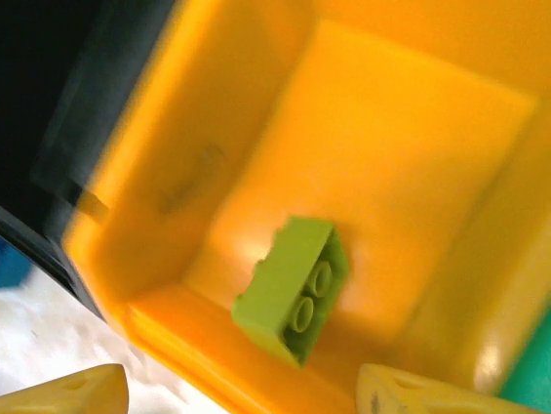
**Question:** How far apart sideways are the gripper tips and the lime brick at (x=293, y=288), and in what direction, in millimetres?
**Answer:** right by 18 mm

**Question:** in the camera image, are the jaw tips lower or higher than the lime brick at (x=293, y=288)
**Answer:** lower

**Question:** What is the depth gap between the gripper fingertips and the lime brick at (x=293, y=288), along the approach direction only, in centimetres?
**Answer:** 4.4 cm

